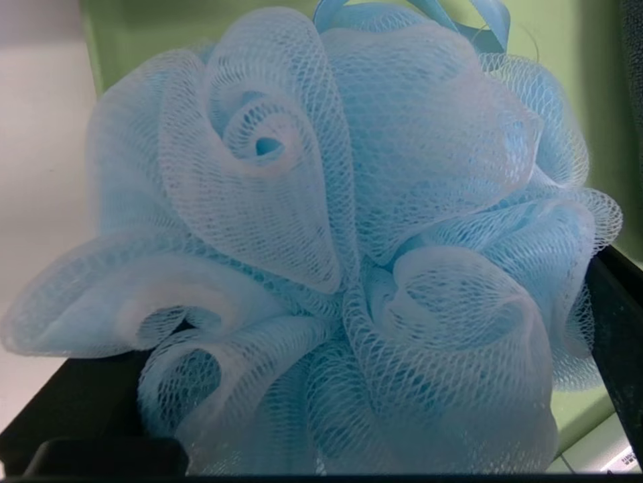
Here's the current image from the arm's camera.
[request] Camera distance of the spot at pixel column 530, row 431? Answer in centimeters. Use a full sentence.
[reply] The spot at pixel column 530, row 431 lies at roughly 6.9 centimeters from the camera.
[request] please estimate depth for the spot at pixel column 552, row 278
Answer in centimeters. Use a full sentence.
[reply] Along the camera's viewing axis, the spot at pixel column 552, row 278 is 8.4 centimeters out.
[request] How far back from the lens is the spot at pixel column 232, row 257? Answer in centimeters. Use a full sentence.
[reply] The estimated depth of the spot at pixel column 232, row 257 from the camera is 7.6 centimeters.
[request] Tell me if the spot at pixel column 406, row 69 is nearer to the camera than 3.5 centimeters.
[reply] no
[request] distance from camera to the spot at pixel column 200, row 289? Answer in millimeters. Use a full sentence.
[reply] The camera is separated from the spot at pixel column 200, row 289 by 74 millimeters.
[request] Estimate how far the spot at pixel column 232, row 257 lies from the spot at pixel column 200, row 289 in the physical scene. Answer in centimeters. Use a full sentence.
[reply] In the real scene, the spot at pixel column 200, row 289 and the spot at pixel column 232, row 257 are separated by 0.8 centimeters, point to point.
